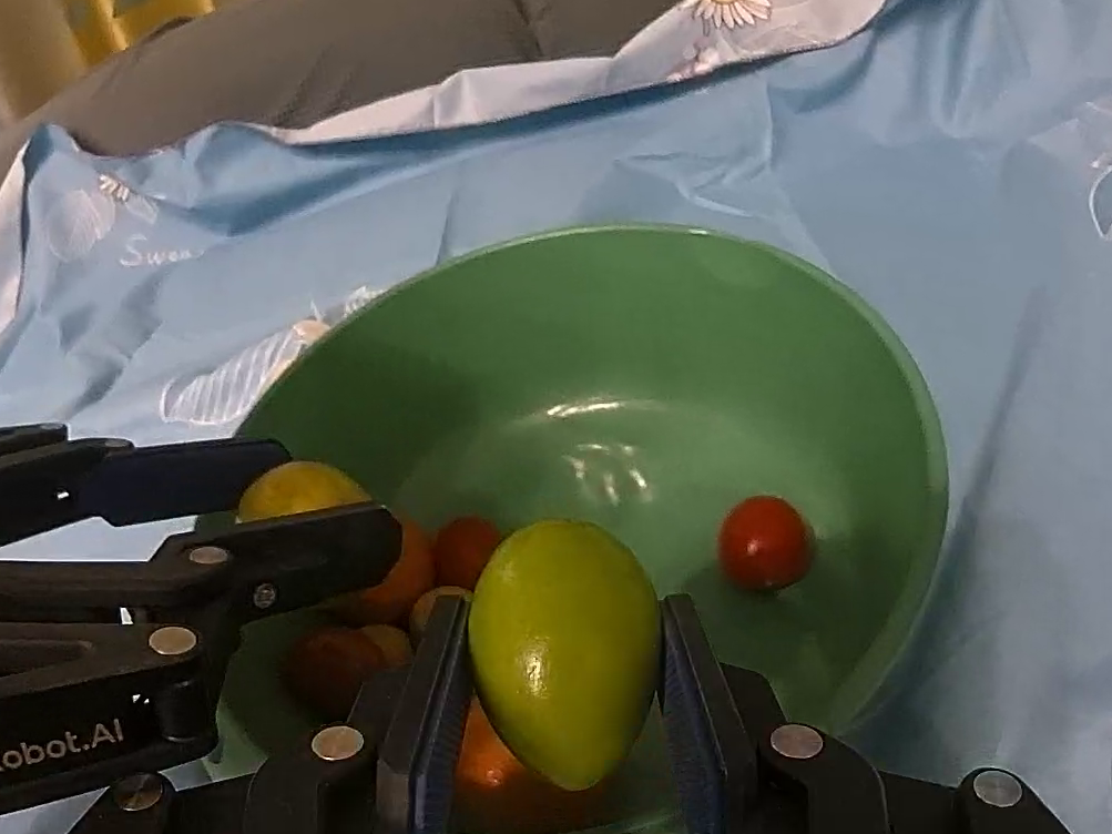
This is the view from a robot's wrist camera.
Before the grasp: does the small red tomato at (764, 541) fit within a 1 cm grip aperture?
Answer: no
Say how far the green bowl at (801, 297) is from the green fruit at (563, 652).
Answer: Roughly 14.5 cm.
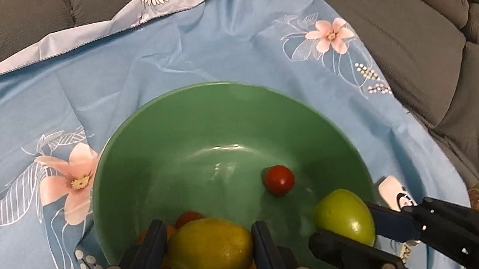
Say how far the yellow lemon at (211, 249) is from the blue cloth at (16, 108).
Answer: Roughly 38.8 cm.
